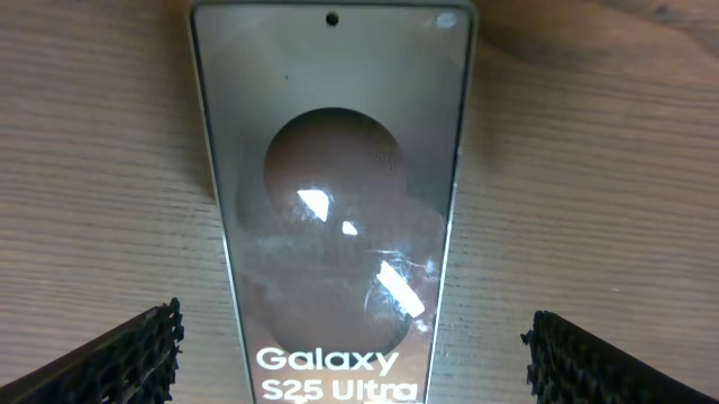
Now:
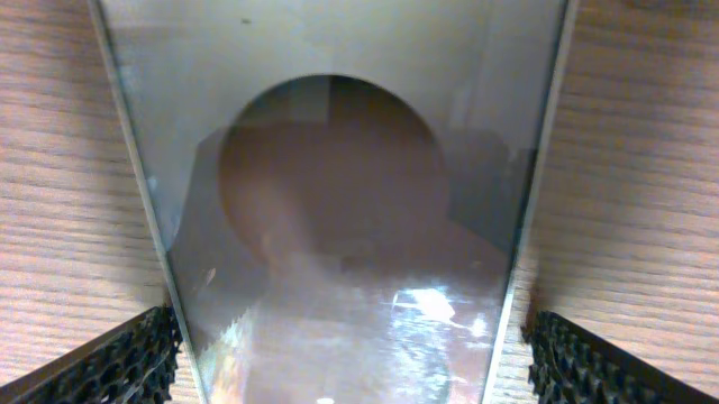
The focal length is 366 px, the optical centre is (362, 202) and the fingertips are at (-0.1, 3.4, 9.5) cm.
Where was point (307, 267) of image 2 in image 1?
[316, 227]
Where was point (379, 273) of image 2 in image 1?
[364, 231]
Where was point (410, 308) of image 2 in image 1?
[385, 253]
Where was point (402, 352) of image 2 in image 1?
[380, 285]
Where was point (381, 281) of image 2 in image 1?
[365, 236]
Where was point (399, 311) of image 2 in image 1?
[377, 256]
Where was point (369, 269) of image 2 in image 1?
[357, 228]
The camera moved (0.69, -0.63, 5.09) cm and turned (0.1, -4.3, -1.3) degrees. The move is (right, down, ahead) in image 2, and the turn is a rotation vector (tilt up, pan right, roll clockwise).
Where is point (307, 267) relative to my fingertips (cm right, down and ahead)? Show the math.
In image 1: (316, 227)
Lens distortion: small
Corrected for the turn = (316, 227) rotated by (-0.1, 4.3, 1.3) degrees = (343, 227)
Shift in y = 227 - 267 = -40 px
Pixels from centre = 227 - 202 = 25 px
Depth = (focal length * move down - pixels from centre * move ahead) / shift = (366 * (-0.63) - 25 * 5.09) / (-40) = (-230.58 - 127.25) / (-40) = -357.83 / (-40) = 8.9 cm
Right of the camera = (x - centre x) * depth / focal length = (307 - 362) * 8.9 / 366 = -1.3 cm
Down from the camera = (y - centre y) * depth / focal length = (267 - 202) * 8.9 / 366 = 1.6 cm
From the fingertips = (right, down, depth) - fingertips = (-1.3, 1.6, 8.9) - (-0.1, 3.4, 9.5) = (-1.2, -1.8, -0.6) cm
If I closed now, would that point be between the fingertips? no
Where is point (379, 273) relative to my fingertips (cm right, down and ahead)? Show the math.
In image 1: (364, 231)
Lens distortion: small
Corrected for the turn = (364, 231) rotated by (-0.1, 4.3, 1.3) degrees = (391, 232)
Shift in y = 232 - 273 = -41 px
Pixels from centre = 232 - 202 = 30 px
Depth = (focal length * move down - pixels from centre * move ahead) / shift = (366 * (-0.63) - 30 * 5.09) / (-41) = (-230.58 - 152.7) / (-41) = -383.28 / (-41) = 9.3 cm
Right of the camera = (x - centre x) * depth / focal length = (379 - 362) * 9.3 / 366 = 0.4 cm
Down from the camera = (y - centre y) * depth / focal length = (273 - 202) * 9.3 / 366 = 1.8 cm
From the fingertips = (right, down, depth) - fingertips = (0.4, 1.8, 9.3) - (-0.1, 3.4, 9.5) = (0.5, -1.6, -0.2) cm
If I closed now, would that point be between the fingertips? maybe
